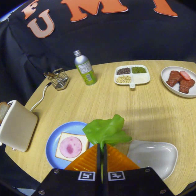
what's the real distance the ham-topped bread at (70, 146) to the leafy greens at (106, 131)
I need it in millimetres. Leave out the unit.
173
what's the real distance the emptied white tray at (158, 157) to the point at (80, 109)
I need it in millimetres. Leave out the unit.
329
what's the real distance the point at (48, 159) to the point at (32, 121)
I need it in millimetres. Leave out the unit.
231
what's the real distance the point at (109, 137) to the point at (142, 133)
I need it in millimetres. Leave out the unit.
154
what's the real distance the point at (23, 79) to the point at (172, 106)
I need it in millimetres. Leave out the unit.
1218
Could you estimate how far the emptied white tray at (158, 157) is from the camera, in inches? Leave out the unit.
6.8
